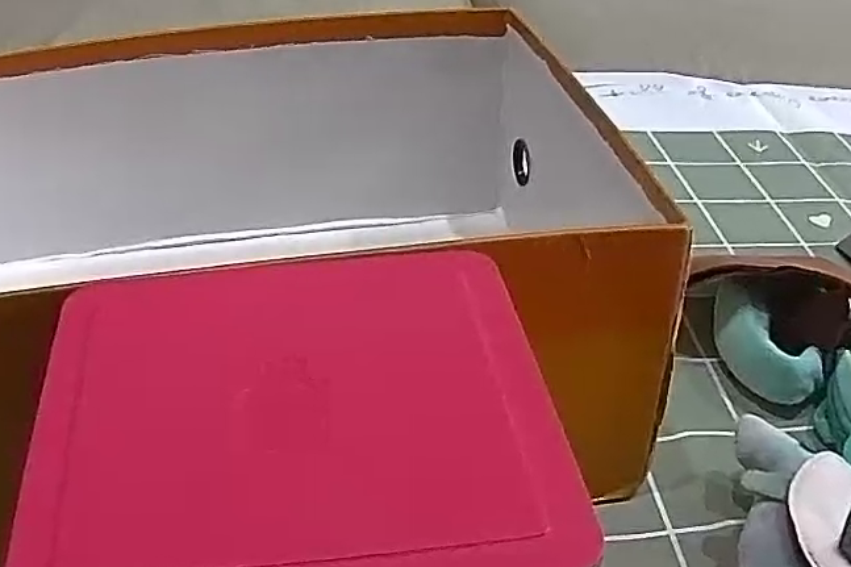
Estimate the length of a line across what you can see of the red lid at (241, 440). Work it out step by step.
True size ≈ 11.4 cm
Opposite edges: (27, 462), (554, 410)
Size in pixels = √((554 − 27)² + (462 − 410)²) = 530 px
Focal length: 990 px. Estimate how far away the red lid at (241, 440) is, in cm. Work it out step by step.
Distance = focal length × true size ÷ size in pixels = 990 × 11.4 ÷ 530 = 21.3 cm
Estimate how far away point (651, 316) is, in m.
0.29
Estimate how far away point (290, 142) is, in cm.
44.9
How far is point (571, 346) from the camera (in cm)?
29.4
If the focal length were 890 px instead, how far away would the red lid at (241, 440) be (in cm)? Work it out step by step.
Distance = focal length × true size ÷ size in pixels = 890 × 11.4 ÷ 530 = 19.1 cm
